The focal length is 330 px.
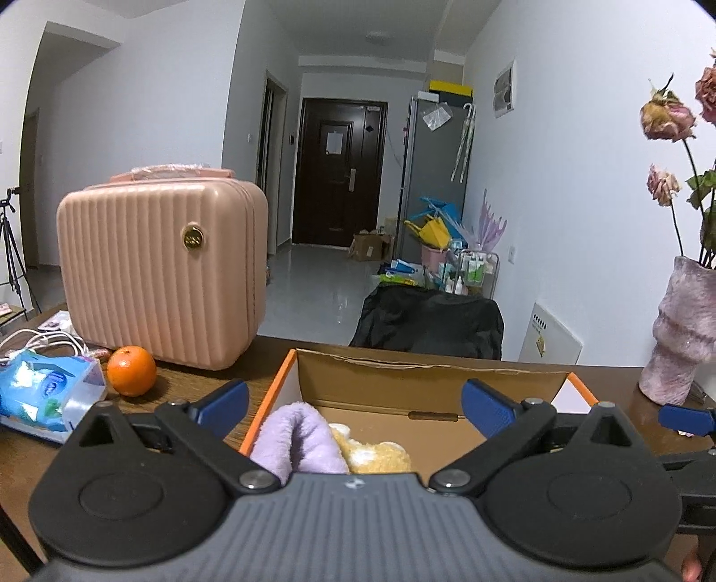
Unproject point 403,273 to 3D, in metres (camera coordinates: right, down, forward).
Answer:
(0.392, -0.220, 2.782)

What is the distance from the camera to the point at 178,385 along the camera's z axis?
1.189 feet

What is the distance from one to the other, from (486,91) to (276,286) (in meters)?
2.499

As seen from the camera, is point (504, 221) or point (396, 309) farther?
point (504, 221)

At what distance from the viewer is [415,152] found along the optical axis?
8.651 feet

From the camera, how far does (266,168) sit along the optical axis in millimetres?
3515

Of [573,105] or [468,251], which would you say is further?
[468,251]

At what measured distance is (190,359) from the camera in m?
0.377

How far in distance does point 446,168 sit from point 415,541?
2.978 m

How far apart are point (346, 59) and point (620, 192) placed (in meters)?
4.052

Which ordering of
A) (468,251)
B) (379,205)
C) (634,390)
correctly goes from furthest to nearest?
(379,205), (468,251), (634,390)

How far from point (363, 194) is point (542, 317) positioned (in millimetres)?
3681

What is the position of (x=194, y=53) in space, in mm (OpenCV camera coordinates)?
(-1330, -2021, 1958)

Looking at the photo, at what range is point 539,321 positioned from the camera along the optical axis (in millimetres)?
1263

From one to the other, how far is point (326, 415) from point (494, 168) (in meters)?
2.159

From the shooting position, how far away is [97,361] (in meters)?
0.293

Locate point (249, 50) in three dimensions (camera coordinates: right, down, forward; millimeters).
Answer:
(-932, -2166, 2212)

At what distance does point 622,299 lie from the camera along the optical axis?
2.539 feet

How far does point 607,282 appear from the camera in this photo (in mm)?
853

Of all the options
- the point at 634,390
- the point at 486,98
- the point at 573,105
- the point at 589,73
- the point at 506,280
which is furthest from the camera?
the point at 486,98

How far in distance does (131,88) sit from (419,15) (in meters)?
2.725

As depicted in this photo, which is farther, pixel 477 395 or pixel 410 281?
pixel 410 281

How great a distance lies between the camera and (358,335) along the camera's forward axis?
1.101 m
